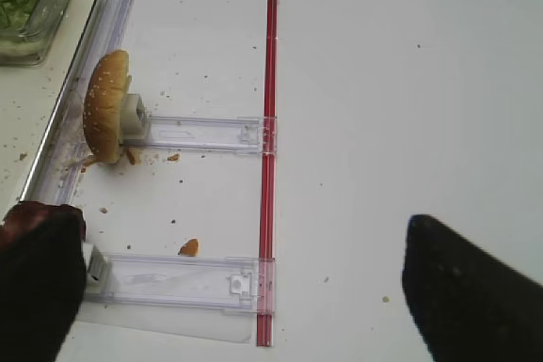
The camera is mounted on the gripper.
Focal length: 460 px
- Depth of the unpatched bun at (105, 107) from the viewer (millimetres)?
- 337 mm
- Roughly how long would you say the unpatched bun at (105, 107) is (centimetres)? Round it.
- 9 cm
